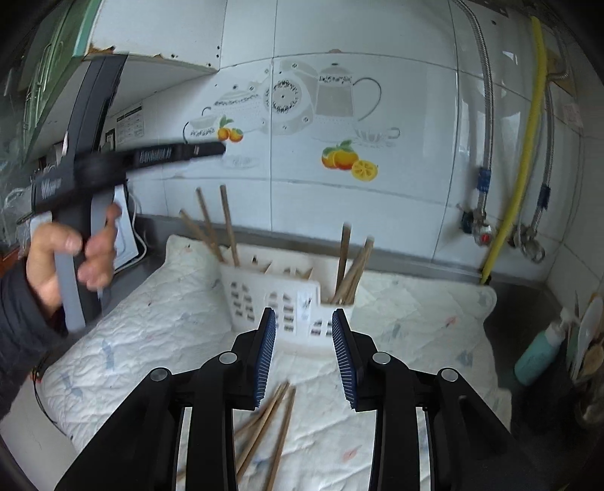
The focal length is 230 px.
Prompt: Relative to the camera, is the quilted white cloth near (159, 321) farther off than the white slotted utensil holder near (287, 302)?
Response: yes

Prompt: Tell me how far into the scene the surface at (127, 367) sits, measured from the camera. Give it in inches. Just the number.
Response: 10.8

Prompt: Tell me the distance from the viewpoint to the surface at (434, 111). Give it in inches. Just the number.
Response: 11.0

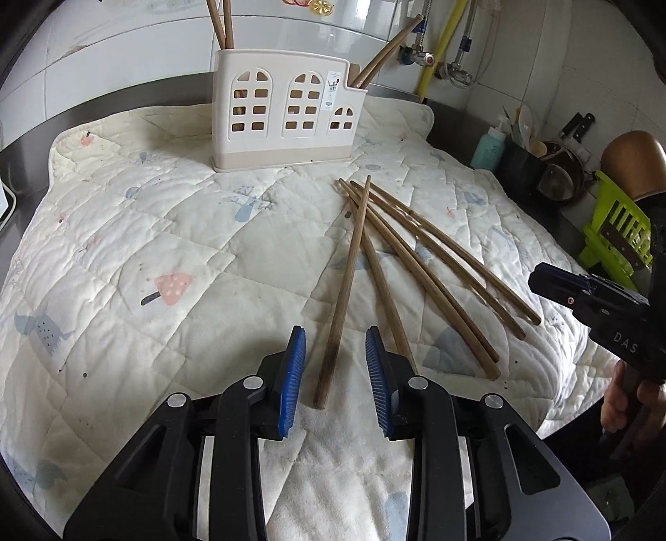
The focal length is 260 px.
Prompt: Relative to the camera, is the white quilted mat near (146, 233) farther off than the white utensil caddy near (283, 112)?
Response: no

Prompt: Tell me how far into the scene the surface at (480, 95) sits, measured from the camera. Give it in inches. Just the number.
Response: 20.0

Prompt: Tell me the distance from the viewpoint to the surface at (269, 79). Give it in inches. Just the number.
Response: 8.1

